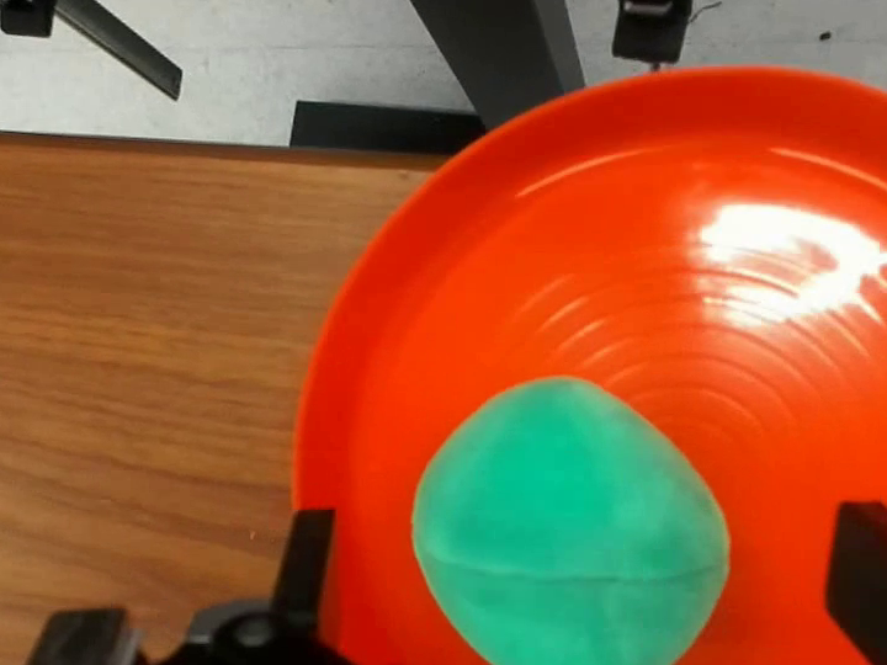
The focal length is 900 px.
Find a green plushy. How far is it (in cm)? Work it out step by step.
Position in the image: (571, 540)
Edge pixels: (456, 430), (682, 655)
Size in the image = √((682 - 456)² + (655 - 430)²) = 319 px
True size ≈ 6.5 cm
Depth = focal length · true size / size in the image = 900 · 6.5 / 319 = 18.3 cm
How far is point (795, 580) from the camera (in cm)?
21.6
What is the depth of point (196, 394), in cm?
26.8
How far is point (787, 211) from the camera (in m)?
0.216
